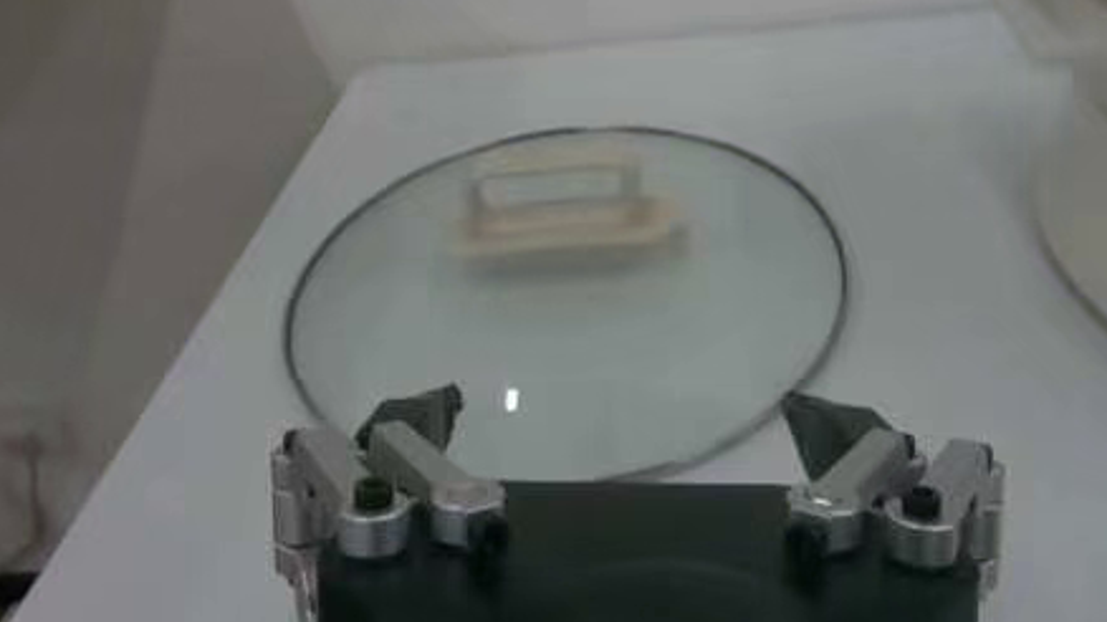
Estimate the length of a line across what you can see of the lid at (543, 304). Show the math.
True size ≈ 27.6 cm
Opposite edges: (291, 304), (845, 304)
Size in the image = 845 − 291 = 554 px
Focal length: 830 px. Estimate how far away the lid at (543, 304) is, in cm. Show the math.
Depth = focal length × true size ÷ size in the image = 830 × 27.6 ÷ 554 = 41.4 cm
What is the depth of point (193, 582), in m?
0.30
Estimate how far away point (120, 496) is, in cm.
34.3
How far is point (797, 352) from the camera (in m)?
0.36
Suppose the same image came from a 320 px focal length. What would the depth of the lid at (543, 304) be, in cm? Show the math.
Depth = focal length × true size ÷ size in the image = 320 × 27.6 ÷ 554 = 15.9 cm
